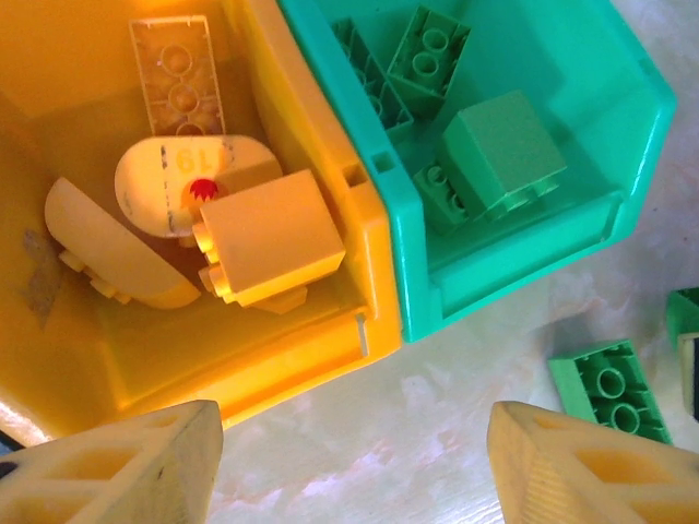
(1) Distance the end effector must still advance to draw even with the green lego located at x=601, y=381?
Solution: 76mm
(2) To get my fingers lined up with the orange-yellow bin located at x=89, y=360, which way and how far do I move sideways?
Solution: left: 100mm
(3) Depth of the orange-yellow bin from the viewer?
Solution: 160mm
(4) lateral offset of the green lego located at x=601, y=381 from the gripper fingers?
Solution: right: 112mm
